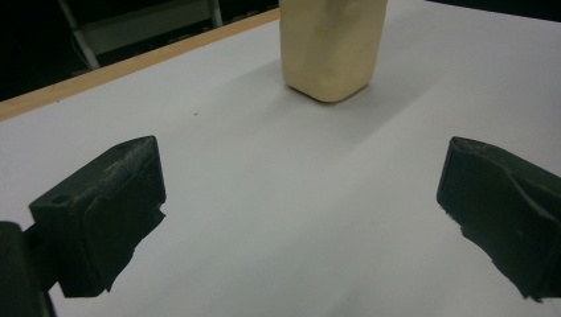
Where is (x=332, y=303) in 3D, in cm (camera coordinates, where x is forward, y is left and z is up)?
(15.9, -3.0, -8.1)

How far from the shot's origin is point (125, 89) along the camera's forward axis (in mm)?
339

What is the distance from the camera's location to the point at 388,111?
0.287m

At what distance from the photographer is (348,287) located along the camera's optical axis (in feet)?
0.540

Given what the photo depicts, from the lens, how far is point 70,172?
24.2cm

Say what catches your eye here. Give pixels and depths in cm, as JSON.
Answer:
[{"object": "cup", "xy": [334, 50], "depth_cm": 25.2}]

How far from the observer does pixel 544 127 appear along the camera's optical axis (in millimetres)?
260

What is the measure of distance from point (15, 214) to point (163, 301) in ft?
0.475

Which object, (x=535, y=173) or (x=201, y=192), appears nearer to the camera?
(x=535, y=173)

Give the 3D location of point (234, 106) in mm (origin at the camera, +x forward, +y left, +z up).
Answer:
(305, 47, 55)

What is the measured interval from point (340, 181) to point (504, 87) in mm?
236

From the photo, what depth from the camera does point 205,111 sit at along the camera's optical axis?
29.9 centimetres

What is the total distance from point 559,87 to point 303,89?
10.72 inches

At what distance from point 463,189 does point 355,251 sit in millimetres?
121

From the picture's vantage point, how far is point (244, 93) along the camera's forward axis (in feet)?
1.063

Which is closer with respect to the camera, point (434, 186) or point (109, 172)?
point (109, 172)

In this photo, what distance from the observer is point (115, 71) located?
0.410m

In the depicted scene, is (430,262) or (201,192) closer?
(430,262)
